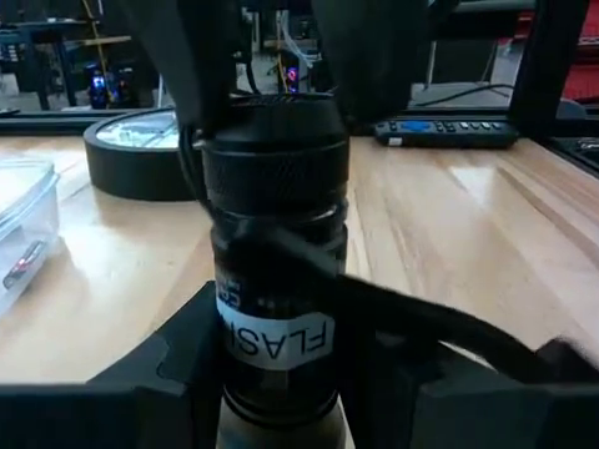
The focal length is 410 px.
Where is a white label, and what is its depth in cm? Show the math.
Pixel: (276, 344)
Endpoints: (225, 333), (333, 345)
Apparent size = sqrt((333 - 225)**2 + (345 - 333)**2) = 109 px
Actual size ~ 2.2 cm
Depth = focal length * actual size / apparent size = 410 * 2.2 / 109 = 8.3 cm
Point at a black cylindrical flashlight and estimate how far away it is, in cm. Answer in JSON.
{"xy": [276, 157], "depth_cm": 6.6}
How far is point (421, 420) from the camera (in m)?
0.056
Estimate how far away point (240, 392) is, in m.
0.084
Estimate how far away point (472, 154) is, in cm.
38.4
